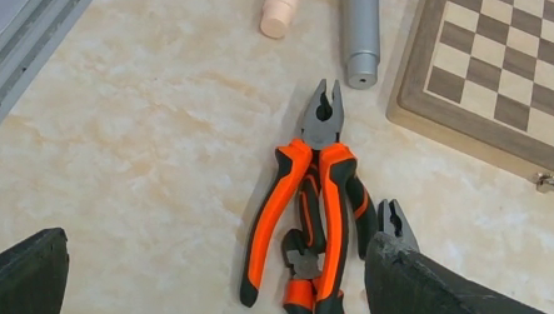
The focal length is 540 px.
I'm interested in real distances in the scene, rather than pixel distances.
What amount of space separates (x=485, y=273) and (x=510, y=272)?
22 millimetres

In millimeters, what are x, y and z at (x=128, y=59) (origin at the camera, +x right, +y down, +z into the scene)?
(-128, -84, 455)

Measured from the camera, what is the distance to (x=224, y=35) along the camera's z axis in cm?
49.2

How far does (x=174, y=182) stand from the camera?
0.410 m

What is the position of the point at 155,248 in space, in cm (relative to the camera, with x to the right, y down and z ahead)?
(-8.8, 6.6, 38.1)

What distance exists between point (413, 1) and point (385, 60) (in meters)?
0.092

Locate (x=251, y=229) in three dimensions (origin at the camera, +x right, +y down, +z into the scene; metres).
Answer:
(-0.019, 0.052, 0.389)

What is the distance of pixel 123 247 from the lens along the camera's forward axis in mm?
375

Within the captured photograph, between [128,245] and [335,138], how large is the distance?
0.574 feet

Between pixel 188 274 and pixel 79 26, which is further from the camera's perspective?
pixel 79 26

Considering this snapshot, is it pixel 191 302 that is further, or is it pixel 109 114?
pixel 109 114

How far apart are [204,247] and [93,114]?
140 mm

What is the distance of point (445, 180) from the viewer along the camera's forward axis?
18.64 inches

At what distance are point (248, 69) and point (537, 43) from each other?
0.923 ft

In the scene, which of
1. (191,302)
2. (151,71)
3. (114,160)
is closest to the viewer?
(191,302)

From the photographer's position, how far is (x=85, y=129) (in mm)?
413

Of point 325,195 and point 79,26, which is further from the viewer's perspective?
point 79,26

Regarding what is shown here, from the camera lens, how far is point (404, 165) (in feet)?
1.545

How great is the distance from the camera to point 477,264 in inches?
17.40

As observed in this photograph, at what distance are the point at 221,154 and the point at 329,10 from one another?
0.653ft

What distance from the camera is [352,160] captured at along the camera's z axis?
41.6 centimetres

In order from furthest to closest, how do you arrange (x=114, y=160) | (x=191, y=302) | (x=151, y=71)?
(x=151, y=71)
(x=114, y=160)
(x=191, y=302)

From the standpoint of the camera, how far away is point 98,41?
0.456 meters
